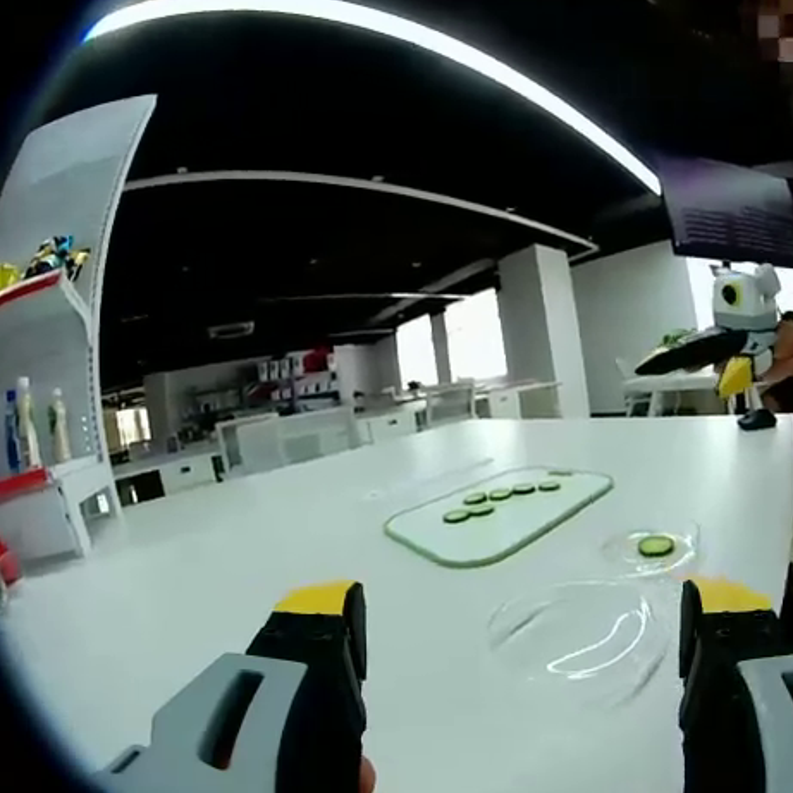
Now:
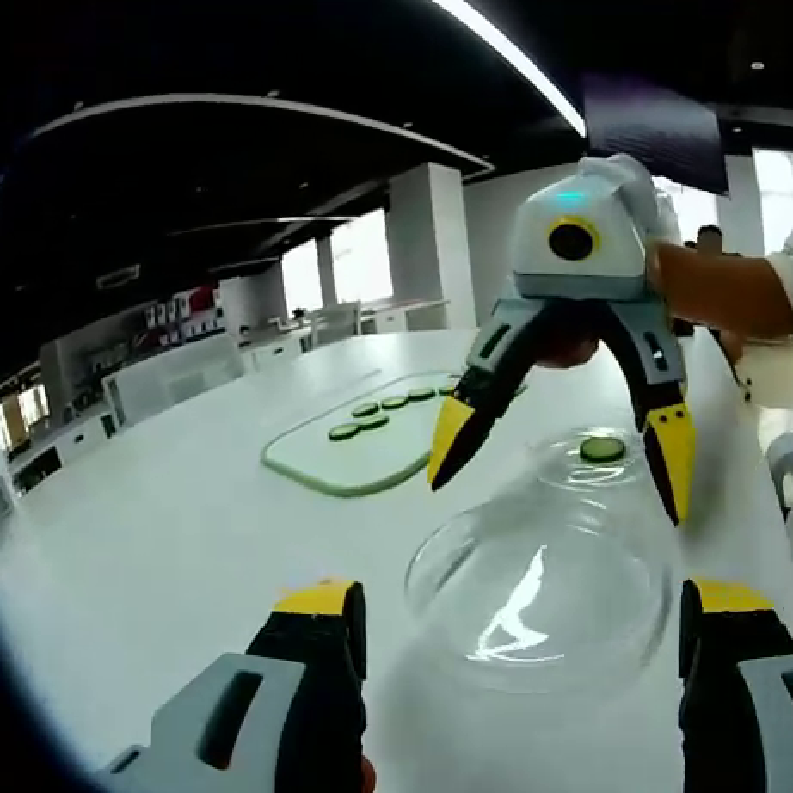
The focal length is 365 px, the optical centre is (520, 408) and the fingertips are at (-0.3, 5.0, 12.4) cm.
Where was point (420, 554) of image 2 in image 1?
[504, 613]
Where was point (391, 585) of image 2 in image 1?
[478, 632]
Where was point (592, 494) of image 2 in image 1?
[642, 581]
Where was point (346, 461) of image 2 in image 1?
[457, 540]
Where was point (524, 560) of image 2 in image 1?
[581, 625]
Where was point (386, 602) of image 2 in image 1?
[473, 651]
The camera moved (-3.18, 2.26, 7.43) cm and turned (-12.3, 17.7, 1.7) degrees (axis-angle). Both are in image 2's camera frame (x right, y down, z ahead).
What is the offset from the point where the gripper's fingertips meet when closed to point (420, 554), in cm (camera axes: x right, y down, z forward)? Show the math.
In image 1: (504, 613)
Lens distortion: too large to triangulate
Estimated depth: about 17.7 cm
Right of the camera: about -5.3 cm
Down from the camera: about 7.8 cm
Offset = (right, down, depth) - fingertips = (-5.3, 7.8, 17.7) - (-0.3, 5.0, 12.4) = (-5.0, 2.8, 5.3) cm
If I closed now, would that point be between the fingertips? no
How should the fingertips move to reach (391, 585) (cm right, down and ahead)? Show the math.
In image 1: (478, 632)
Lens distortion: too large to triangulate
Estimated depth: about 15.5 cm
Right of the camera: about -6.3 cm
Down from the camera: about 8.7 cm
Offset = (right, down, depth) - fingertips = (-6.3, 8.7, 15.5) - (-0.3, 5.0, 12.4) = (-6.0, 3.7, 3.1) cm
If I closed now, would that point be between the fingertips? no
